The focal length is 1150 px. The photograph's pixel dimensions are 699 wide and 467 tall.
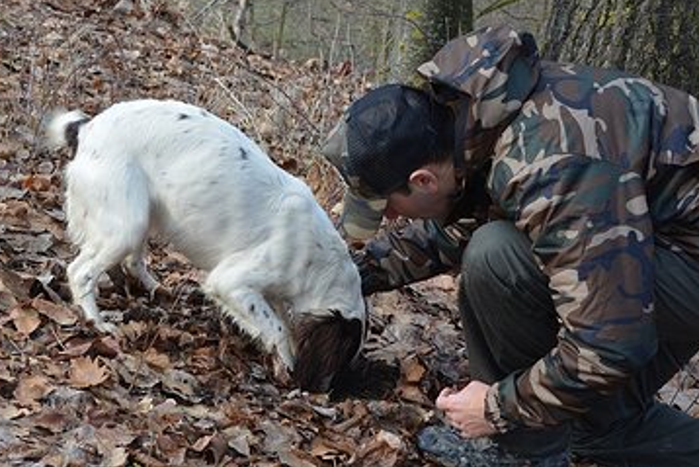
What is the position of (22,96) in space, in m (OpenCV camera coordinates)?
(-1.78, -0.74, 6.17)

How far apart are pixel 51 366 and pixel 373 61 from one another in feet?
40.6

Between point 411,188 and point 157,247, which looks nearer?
point 411,188

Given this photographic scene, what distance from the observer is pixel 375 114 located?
11.3 ft

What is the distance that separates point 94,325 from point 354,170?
1491mm

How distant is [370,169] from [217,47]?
19.0ft

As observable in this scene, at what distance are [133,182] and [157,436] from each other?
131cm

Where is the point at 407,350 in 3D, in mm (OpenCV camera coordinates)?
(247, 505, 4939)

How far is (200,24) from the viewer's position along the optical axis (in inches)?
372

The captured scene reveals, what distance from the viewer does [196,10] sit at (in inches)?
379

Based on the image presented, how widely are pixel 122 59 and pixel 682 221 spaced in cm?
458

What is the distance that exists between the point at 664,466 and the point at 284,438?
1404 mm

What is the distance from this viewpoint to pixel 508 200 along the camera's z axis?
11.4ft

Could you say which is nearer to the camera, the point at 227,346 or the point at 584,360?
the point at 584,360

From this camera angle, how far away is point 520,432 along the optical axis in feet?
13.6

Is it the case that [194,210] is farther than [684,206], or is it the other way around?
[194,210]

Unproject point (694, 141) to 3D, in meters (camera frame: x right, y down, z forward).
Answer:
(1.05, -0.28, 3.59)

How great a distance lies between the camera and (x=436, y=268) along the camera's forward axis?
4387 mm

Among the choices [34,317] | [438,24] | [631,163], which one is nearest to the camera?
[631,163]

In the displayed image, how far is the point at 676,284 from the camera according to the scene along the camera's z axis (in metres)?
3.79

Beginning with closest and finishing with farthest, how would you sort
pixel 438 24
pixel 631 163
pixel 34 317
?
pixel 631 163
pixel 34 317
pixel 438 24

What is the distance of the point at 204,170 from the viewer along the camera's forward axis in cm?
469

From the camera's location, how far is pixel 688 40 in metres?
5.16
